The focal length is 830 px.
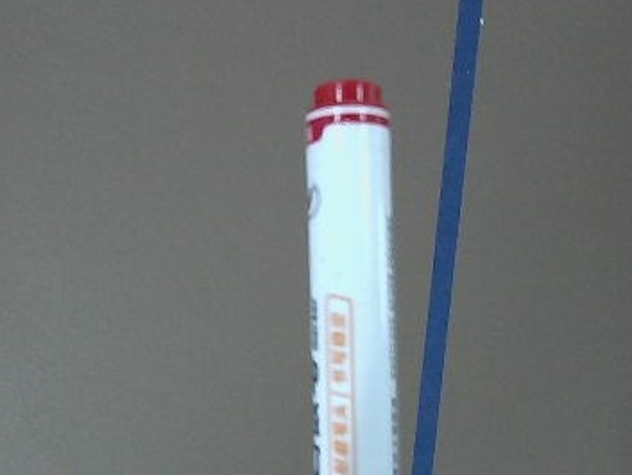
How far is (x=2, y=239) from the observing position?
1.256ft

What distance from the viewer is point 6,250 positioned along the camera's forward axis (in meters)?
0.384

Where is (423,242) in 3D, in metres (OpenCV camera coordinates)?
(0.049, 0.002, 0.383)

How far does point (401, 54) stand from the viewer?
1.205ft

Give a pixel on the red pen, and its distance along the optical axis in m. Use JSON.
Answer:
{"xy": [342, 373], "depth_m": 0.133}

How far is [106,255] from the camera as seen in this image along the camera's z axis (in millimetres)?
384

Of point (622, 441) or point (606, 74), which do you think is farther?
point (622, 441)

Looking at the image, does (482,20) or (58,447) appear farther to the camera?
(58,447)

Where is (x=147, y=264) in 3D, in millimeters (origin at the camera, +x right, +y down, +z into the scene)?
(-78, 13, 385)

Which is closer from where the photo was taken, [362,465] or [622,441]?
[362,465]

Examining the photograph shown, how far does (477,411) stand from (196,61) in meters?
0.209

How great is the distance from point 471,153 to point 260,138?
0.312 ft

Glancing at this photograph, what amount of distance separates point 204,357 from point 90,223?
83 mm

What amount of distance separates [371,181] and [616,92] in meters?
0.271

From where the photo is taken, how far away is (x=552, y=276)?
0.385 metres

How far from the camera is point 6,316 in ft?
1.279

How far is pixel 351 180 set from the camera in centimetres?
13.5

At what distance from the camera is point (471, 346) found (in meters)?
0.392
